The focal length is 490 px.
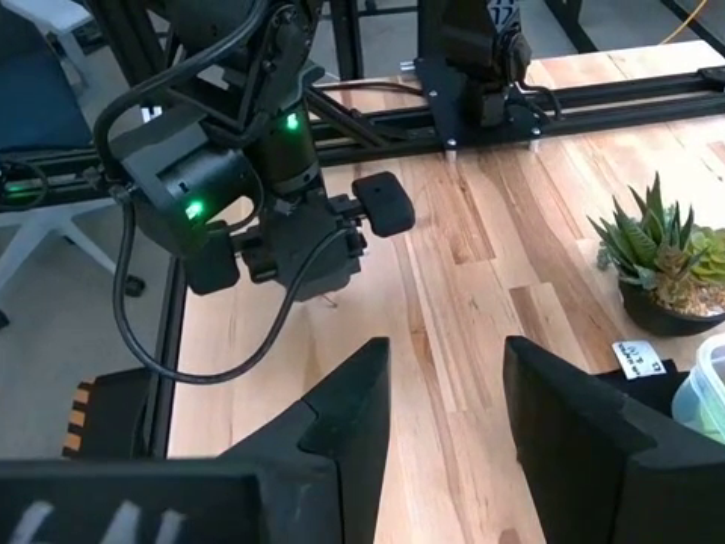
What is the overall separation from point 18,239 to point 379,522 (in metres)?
1.628

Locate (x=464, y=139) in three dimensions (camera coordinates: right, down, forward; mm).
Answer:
(125, -161, 588)

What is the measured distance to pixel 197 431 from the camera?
1.355ft

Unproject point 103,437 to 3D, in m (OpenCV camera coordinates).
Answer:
(-0.645, 0.415, 1.283)

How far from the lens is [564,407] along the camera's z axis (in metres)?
0.071

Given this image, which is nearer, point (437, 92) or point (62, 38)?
point (437, 92)

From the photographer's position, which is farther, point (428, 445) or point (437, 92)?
point (437, 92)

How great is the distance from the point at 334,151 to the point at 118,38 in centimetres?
24.3

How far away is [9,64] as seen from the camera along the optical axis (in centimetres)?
146.8

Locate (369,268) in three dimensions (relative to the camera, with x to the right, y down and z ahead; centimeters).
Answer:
(0.8, -0.4, 50.5)

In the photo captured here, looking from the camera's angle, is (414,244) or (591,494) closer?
(591,494)

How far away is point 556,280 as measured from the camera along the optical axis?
0.473 m

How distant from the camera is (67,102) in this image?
135.5 cm

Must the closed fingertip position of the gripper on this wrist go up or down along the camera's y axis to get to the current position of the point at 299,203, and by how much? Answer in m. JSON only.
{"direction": "up", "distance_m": 0.066}

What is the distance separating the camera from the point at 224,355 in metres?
0.455

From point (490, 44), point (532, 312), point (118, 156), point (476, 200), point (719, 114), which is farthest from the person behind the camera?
point (719, 114)

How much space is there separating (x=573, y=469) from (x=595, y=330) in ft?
1.344

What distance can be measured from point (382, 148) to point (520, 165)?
0.555 ft

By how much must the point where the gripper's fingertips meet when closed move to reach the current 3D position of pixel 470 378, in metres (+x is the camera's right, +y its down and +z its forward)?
(0.074, 0.074, 0.310)

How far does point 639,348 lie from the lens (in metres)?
0.414

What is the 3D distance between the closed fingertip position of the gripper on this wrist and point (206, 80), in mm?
252

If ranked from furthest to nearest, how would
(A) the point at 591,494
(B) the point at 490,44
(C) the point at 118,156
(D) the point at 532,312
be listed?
(B) the point at 490,44 → (D) the point at 532,312 → (C) the point at 118,156 → (A) the point at 591,494

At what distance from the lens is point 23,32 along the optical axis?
1417 mm

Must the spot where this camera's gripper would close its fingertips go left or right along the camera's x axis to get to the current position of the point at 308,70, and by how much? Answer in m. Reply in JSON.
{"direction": "left", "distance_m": 0.050}

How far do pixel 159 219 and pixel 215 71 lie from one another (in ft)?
0.299

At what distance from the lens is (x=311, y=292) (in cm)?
35.5

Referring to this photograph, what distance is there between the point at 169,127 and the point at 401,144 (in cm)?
36.2
